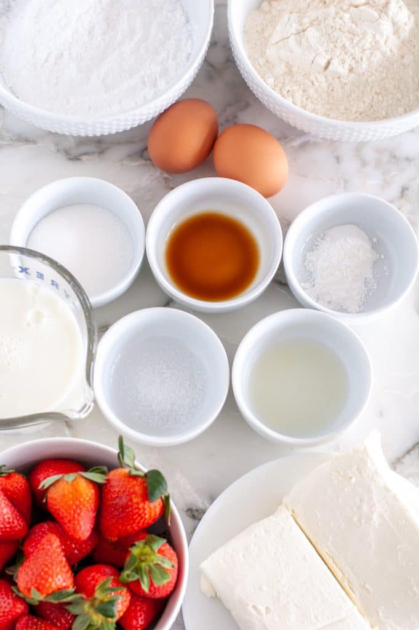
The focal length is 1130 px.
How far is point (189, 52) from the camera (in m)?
0.741
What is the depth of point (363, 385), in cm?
71.9
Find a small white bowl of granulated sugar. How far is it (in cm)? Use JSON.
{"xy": [85, 234], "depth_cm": 74.1}
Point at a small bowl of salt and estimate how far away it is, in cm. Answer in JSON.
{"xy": [161, 375], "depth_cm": 73.5}
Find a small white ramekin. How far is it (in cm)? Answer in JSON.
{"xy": [316, 333], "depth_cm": 74.0}
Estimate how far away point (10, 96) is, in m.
0.714
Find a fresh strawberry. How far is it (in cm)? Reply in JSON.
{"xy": [131, 498], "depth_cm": 59.8}
